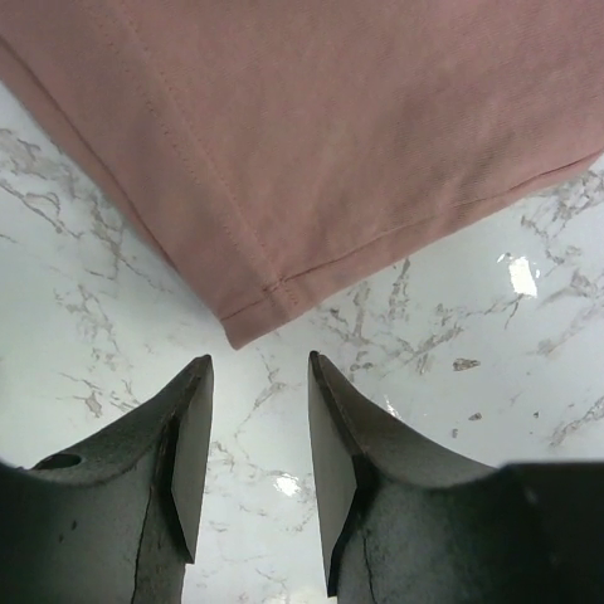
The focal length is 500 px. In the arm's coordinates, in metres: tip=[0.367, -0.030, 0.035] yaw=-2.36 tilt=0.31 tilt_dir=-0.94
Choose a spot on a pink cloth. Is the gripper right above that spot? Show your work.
Pink cloth: at (286, 145)
Where the gripper would land: (256, 328)
Error right in the picture ≈ 0.009 m
Error up in the picture ≈ 0.060 m
Picture right, in the arm's axes = (cos(yaw), sin(yaw)) = (cos(-2.36), sin(-2.36)) = (-0.710, -0.704)
Picture up, in the arm's axes = (-sin(yaw), cos(yaw)) = (0.704, -0.710)
Move = error right × picture right + error up × picture up = 0.009 × (-0.710, -0.704) + 0.060 × (0.704, -0.710) = (0.036, -0.049) m
Target = tip + move = (0.367, -0.030) + (0.036, -0.049) = (0.403, -0.079) m
Distance to move = √(0.036² + (-0.049)²) = 0.061 m
Lined up (within 0.02 m)? 0.061 ≥ 0.02, so no
